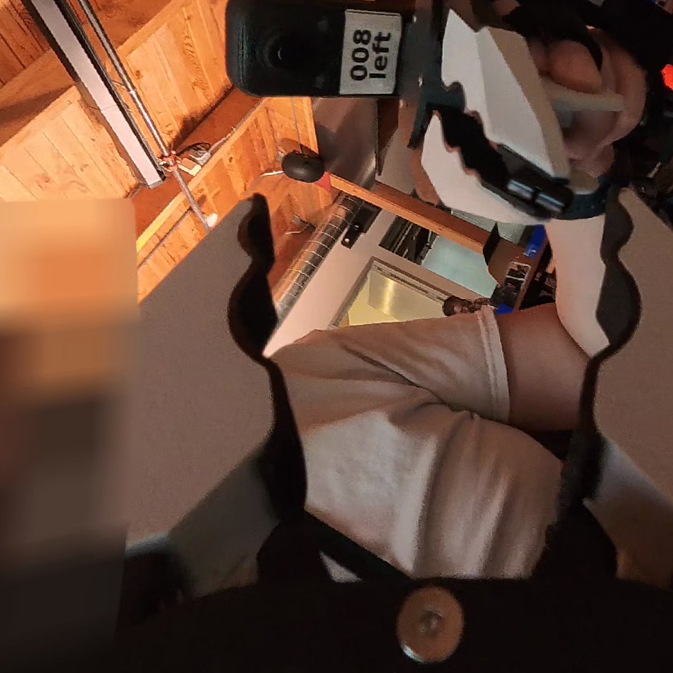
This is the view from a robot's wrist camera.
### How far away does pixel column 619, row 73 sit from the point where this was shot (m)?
0.206 m

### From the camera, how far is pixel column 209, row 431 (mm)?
80 mm

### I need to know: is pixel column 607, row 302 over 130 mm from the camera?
no

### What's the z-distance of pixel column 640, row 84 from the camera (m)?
0.211 m

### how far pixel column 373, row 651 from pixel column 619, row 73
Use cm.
23.6 cm

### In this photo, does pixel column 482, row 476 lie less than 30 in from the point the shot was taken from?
yes

